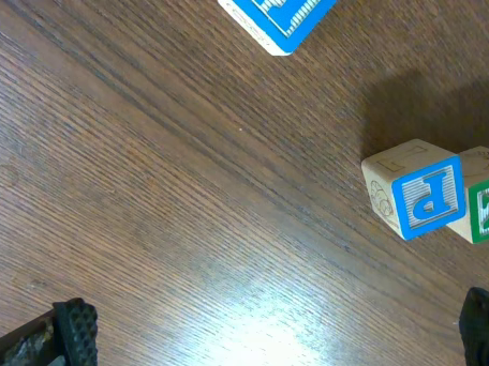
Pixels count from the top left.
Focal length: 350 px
### Could you tell me whether the blue-faced cube at [413, 172] would fit into a gap 20 millimetres wide?
1: No
2: Yes
1: No

### Checking: how far is the blue-faced cube at [413, 172] from my camera right now?
1: 137 millimetres
2: 213 millimetres
1: 137 millimetres

